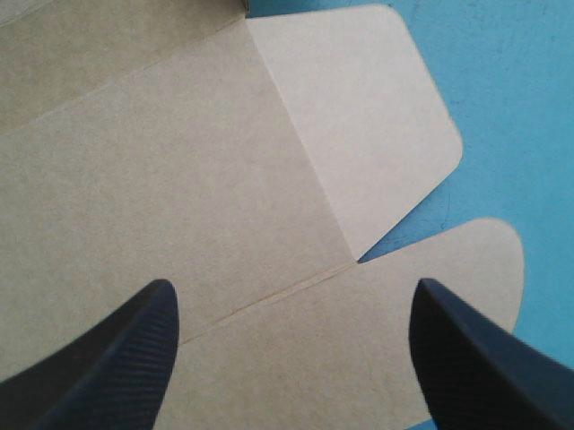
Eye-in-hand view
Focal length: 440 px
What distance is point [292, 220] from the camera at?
around 31.0 centimetres
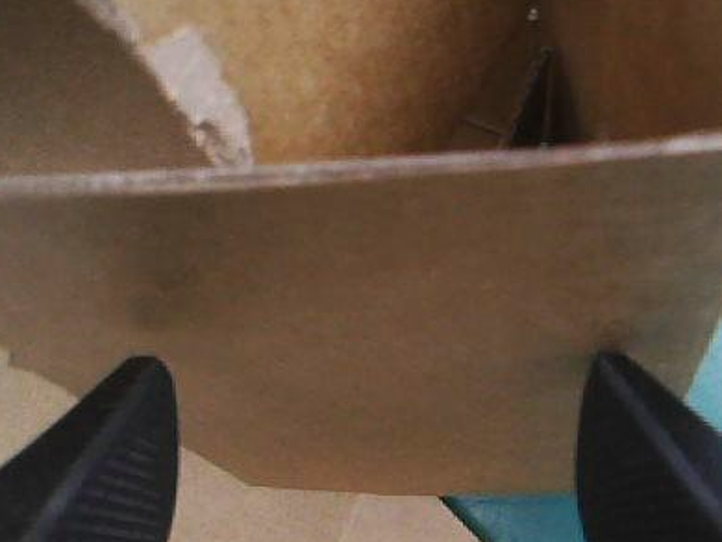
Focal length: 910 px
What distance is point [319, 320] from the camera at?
around 12.9 centimetres
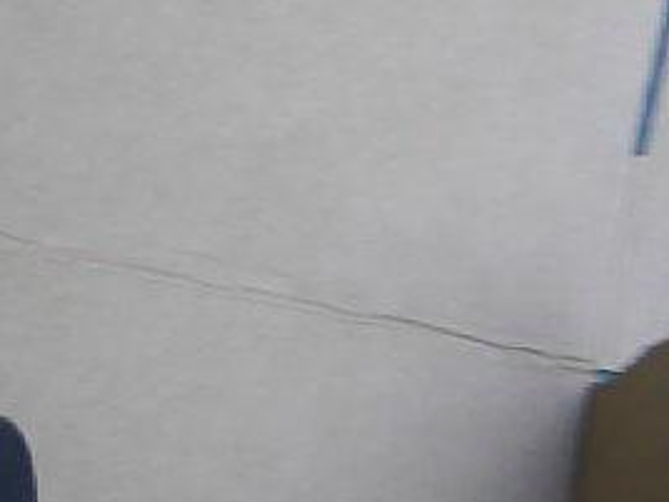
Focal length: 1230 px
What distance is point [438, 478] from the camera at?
around 33.9 centimetres
